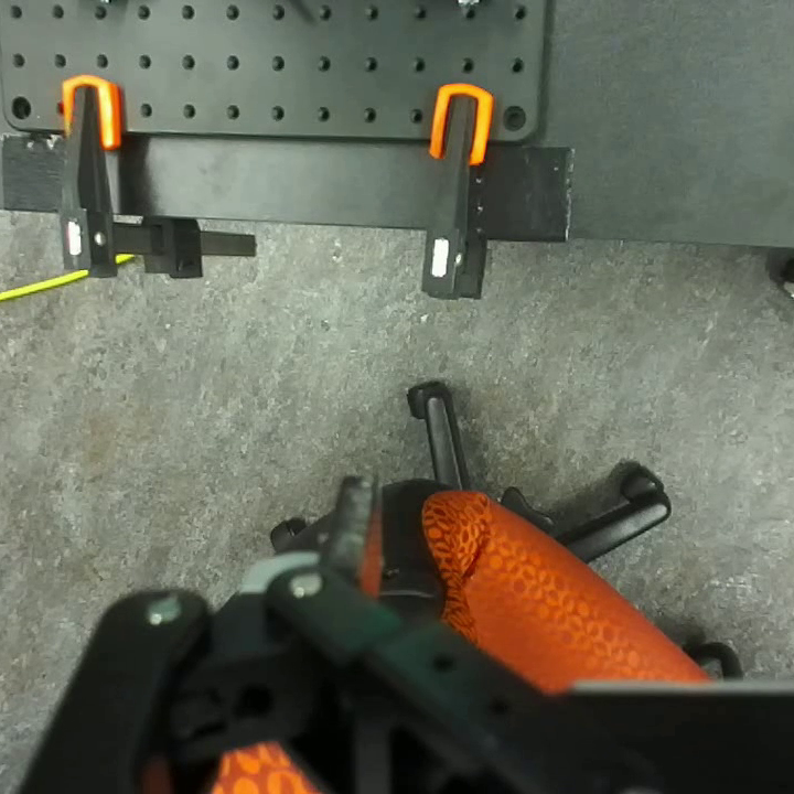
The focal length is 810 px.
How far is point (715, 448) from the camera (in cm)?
115.8
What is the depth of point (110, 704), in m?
0.09
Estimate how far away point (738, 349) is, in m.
1.13
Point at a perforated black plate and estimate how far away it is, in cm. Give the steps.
Location: (226, 67)
Opposite edges: (2, 70), (542, 70)
Span in the image = 542 - 2 = 540 px
Physical span ~ 30.6 cm
Distance = focal length * physical span / span in the image = 810 * 30.6 / 540 = 45.9 cm
